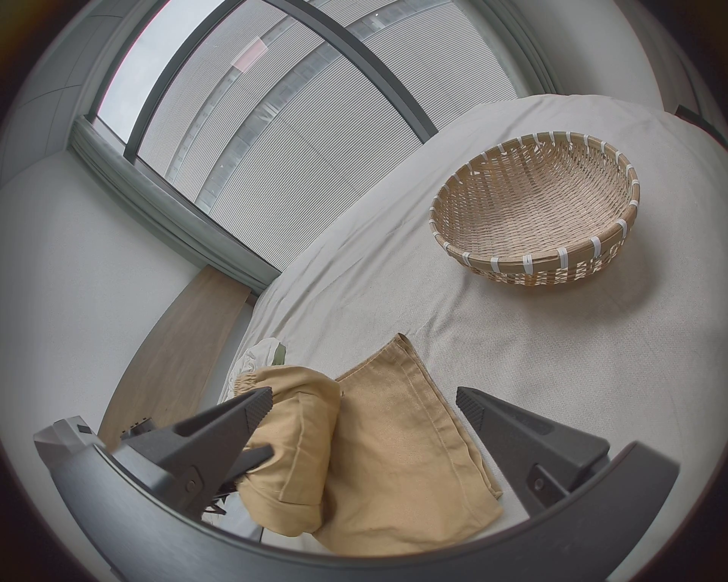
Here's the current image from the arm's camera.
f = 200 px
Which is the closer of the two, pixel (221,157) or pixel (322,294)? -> pixel (322,294)
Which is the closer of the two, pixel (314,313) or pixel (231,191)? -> pixel (314,313)
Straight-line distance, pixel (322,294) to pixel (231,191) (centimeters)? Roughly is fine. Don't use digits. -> one hundred eleven centimetres
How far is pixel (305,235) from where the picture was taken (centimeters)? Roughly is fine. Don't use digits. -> one hundred twenty-nine centimetres
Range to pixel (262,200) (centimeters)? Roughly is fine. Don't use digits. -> one hundred twelve centimetres
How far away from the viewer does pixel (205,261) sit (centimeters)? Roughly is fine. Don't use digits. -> one hundred sixteen centimetres
